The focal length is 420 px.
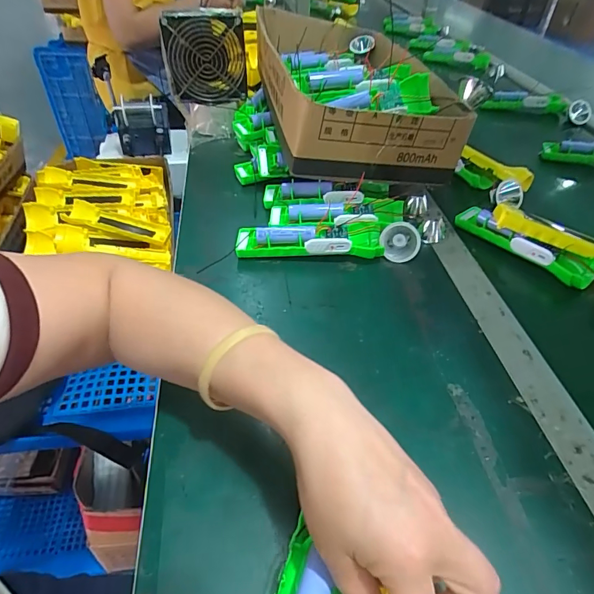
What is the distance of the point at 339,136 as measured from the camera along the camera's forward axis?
1.509 ft

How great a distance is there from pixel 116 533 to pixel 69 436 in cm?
33.1

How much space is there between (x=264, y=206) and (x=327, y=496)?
0.417m

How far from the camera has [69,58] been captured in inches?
72.07

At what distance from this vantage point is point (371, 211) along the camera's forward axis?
501 mm

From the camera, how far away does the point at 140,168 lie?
878 mm

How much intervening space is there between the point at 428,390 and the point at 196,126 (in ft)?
1.962

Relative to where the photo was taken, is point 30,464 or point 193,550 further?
point 30,464

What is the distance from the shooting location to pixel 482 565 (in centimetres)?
20.1

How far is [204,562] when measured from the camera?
0.262 m

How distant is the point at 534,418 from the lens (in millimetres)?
337

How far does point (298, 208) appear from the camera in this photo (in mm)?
517

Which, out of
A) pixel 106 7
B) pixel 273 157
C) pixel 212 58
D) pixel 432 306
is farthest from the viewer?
pixel 106 7

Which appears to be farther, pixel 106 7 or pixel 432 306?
pixel 106 7

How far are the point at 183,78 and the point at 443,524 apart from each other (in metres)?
0.703

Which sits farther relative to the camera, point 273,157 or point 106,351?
point 273,157

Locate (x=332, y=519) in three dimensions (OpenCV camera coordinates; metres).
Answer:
(0.017, 0.108, 0.204)

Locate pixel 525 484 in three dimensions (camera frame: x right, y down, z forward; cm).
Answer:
(16.4, 13.5, 29.8)

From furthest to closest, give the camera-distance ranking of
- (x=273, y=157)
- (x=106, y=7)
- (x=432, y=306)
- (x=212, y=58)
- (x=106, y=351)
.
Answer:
1. (x=106, y=7)
2. (x=212, y=58)
3. (x=273, y=157)
4. (x=432, y=306)
5. (x=106, y=351)

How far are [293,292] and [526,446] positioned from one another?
0.825 ft

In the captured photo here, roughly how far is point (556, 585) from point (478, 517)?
0.053 metres

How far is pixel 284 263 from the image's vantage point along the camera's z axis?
48.2 centimetres

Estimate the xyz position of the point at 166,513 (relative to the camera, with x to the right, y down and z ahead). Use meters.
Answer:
(-0.085, 0.142, 0.279)
